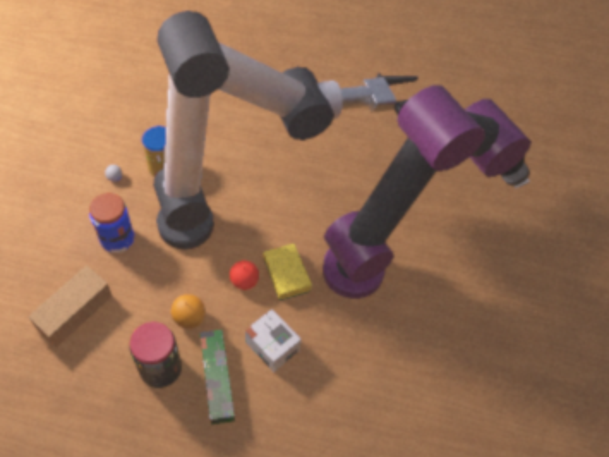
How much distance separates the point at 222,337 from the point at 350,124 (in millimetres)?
649

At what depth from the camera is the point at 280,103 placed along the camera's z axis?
1.28 metres

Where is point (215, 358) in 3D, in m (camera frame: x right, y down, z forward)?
(-0.174, 0.252, 1.337)

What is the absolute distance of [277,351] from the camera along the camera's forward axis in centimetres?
132.8

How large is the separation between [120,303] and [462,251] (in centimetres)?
73.6

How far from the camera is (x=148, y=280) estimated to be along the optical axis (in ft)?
4.79

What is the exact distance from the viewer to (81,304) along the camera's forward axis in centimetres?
135.9

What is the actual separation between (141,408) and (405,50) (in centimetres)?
113.6

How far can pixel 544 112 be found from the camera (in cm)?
176.7

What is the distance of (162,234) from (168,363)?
336mm

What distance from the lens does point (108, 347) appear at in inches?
54.04

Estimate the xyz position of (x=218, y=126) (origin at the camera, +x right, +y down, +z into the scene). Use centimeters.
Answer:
(-21.2, -25.0, 170.2)

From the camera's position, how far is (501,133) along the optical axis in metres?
1.27

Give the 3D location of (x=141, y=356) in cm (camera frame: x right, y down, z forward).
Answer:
(-29.4, 23.1, 122.8)

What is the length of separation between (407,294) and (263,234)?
1.093ft

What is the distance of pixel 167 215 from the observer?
1.39 metres

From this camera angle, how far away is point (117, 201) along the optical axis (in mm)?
1414
